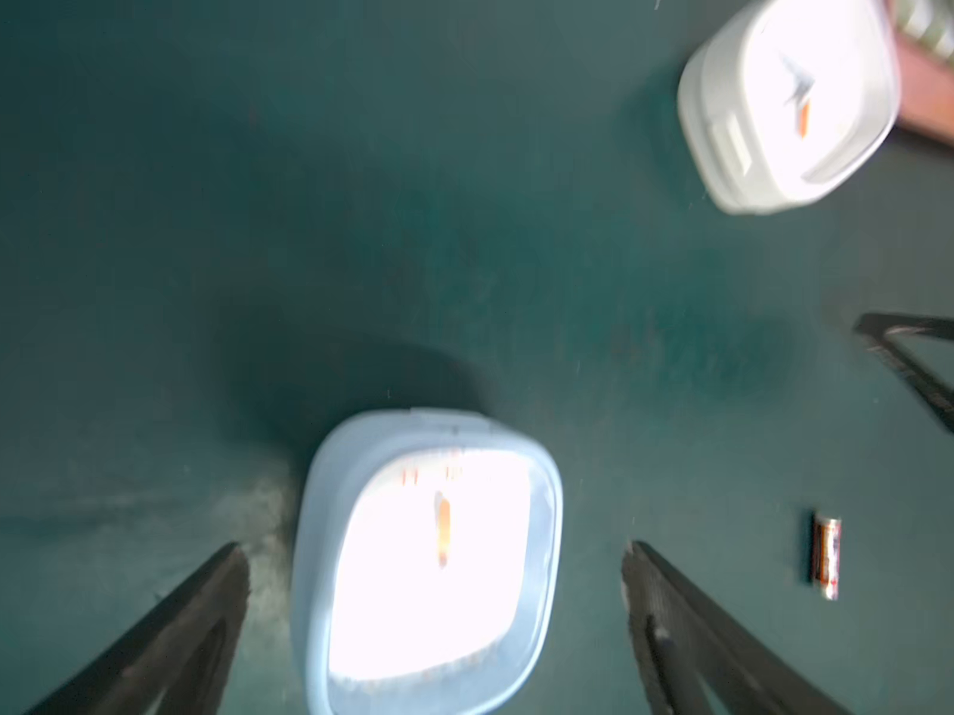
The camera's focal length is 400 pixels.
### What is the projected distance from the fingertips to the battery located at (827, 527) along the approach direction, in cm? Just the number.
12.4

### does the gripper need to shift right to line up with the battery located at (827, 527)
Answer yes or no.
Yes

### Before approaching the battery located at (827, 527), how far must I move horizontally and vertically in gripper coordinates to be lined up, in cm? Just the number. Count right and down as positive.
(26.1, 13.1)

